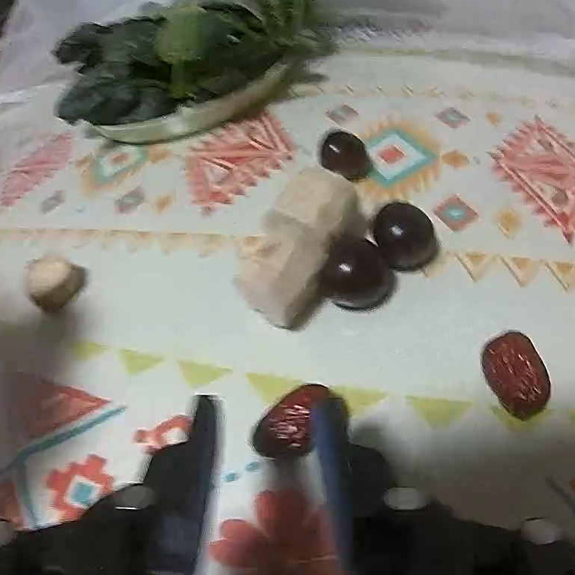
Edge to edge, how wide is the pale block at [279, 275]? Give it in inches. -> 1.5 in
